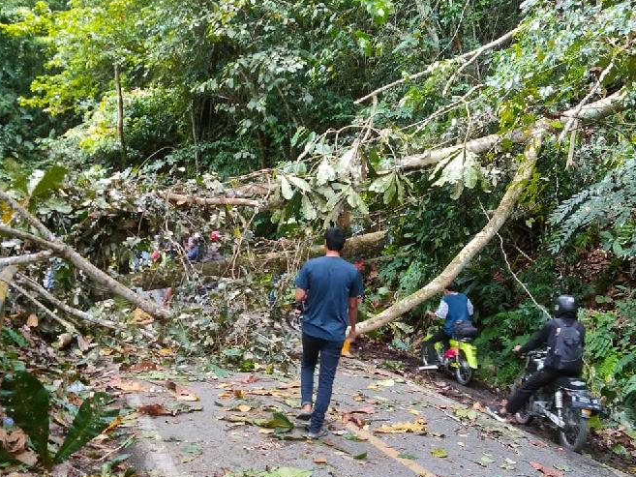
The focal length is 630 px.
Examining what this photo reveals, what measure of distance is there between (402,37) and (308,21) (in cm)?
246

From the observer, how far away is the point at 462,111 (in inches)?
412

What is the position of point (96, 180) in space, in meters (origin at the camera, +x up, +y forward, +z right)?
(0.74, 8.11, -2.82)

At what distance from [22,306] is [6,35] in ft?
65.7

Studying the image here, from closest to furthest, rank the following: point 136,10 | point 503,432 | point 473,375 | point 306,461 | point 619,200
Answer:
point 306,461 → point 503,432 → point 619,200 → point 473,375 → point 136,10

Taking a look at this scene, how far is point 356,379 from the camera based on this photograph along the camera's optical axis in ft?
27.8

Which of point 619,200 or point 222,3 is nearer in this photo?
point 619,200

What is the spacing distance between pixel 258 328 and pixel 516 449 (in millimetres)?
3342

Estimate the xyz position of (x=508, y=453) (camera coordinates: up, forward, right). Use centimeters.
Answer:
(-213, 623, 189)

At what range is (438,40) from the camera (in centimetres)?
1323

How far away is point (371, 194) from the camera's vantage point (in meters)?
9.71

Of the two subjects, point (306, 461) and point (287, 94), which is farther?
point (287, 94)

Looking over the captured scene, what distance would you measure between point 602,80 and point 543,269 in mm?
3909

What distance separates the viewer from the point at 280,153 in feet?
53.1

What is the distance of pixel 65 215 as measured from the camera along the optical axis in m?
7.59

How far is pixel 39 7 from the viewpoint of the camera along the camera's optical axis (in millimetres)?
17925

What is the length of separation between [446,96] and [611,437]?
21.3 feet

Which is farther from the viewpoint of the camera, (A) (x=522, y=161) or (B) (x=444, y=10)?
(B) (x=444, y=10)

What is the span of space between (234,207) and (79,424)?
4895 mm

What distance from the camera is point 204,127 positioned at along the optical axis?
59.6 feet

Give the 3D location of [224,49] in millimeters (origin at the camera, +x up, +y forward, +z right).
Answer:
(4638, 15690, -2307)

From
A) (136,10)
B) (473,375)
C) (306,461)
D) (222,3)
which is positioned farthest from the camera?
(136,10)

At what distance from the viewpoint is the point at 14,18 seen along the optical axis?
868 inches
